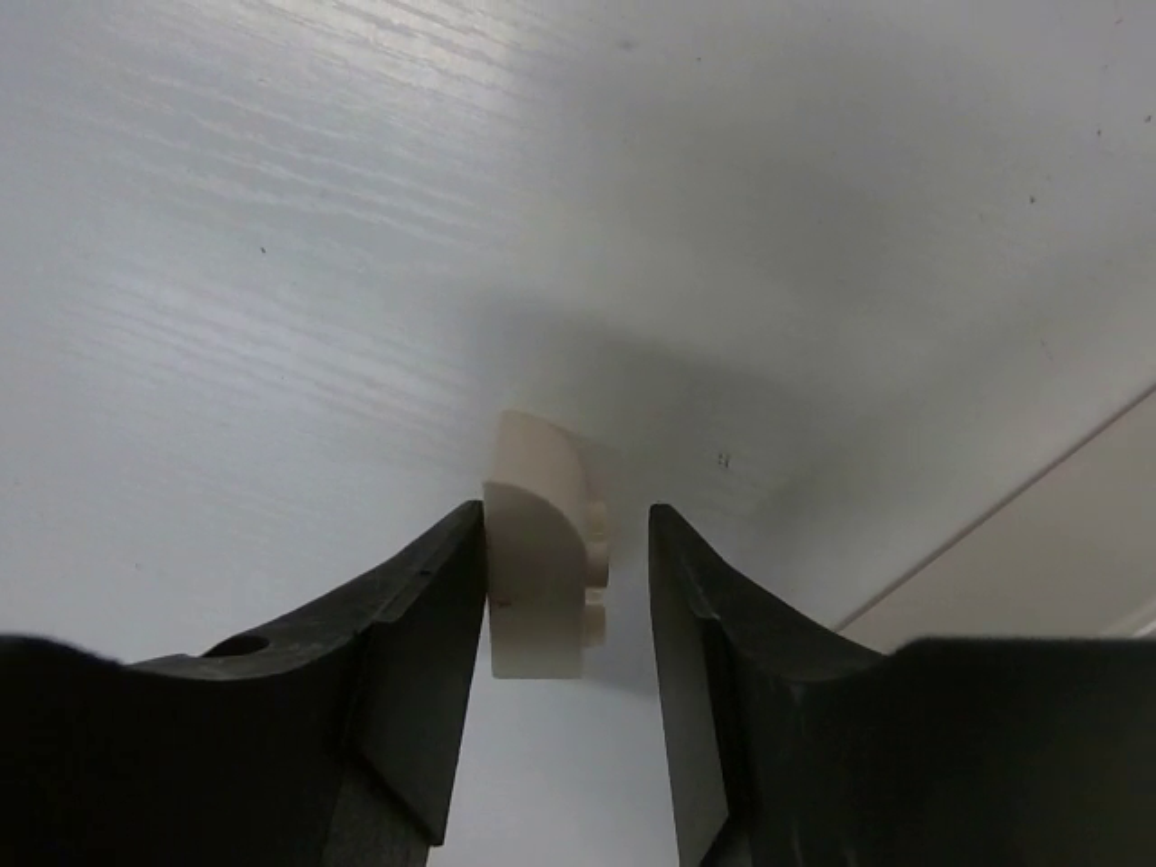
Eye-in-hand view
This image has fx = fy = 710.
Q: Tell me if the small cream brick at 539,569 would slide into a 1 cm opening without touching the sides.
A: No
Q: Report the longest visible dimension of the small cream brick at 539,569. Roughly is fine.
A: 5 cm
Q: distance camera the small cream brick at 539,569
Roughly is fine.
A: 14 cm
